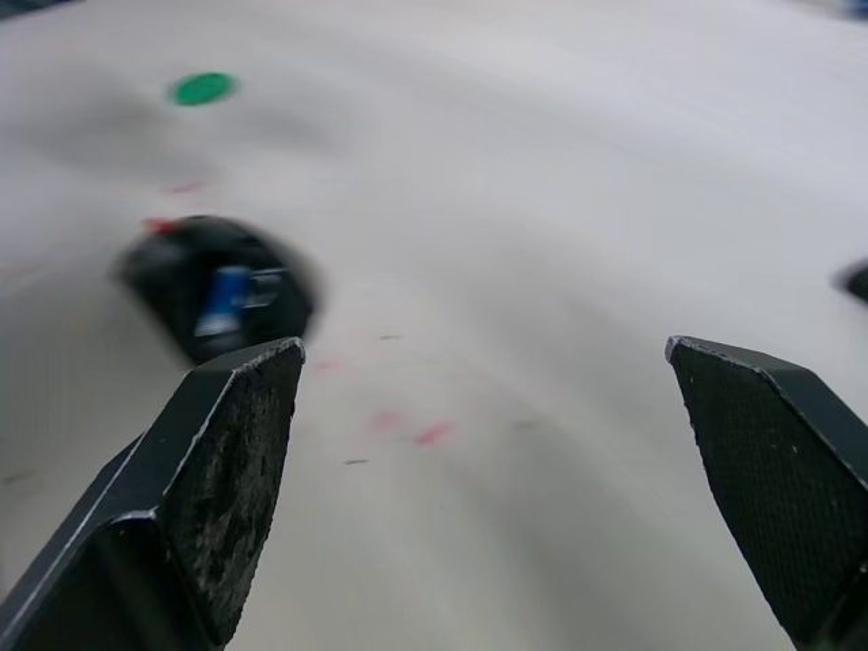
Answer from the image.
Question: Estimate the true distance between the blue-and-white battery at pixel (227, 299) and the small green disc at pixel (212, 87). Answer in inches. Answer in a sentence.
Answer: The Euclidean distance from the blue-and-white battery at pixel (227, 299) to the small green disc at pixel (212, 87) measures 11.2 in.

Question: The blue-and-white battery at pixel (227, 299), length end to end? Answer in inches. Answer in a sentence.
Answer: At full length, the blue-and-white battery at pixel (227, 299) measures close to 1.2 in.

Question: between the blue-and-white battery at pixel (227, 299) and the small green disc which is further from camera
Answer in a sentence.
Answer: Of the blue-and-white battery at pixel (227, 299) and the small green disc, the more remote from the camera is the small green disc.

